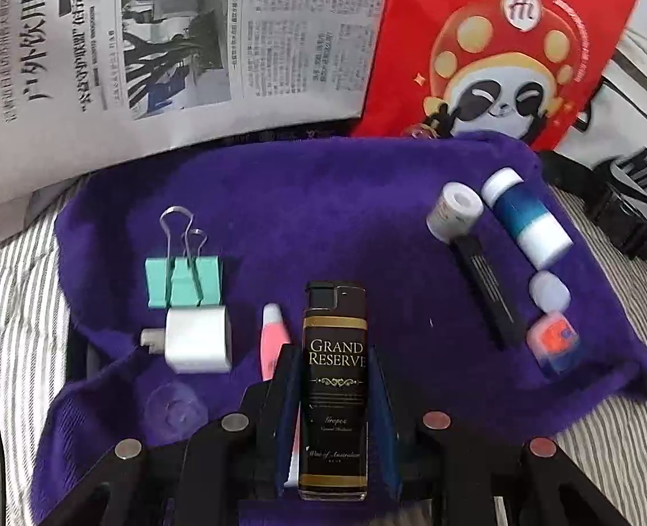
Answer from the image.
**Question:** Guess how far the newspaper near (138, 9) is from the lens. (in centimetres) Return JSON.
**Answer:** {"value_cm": 13.1}

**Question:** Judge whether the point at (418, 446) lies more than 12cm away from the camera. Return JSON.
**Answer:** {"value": false}

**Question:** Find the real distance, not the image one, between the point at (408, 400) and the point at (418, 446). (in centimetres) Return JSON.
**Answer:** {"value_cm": 1.6}

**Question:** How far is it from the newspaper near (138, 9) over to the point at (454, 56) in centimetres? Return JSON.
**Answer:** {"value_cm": 20.0}

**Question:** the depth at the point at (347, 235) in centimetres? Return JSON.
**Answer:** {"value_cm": 22.3}

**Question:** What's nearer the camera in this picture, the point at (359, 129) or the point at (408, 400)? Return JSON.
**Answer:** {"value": "point at (408, 400)"}

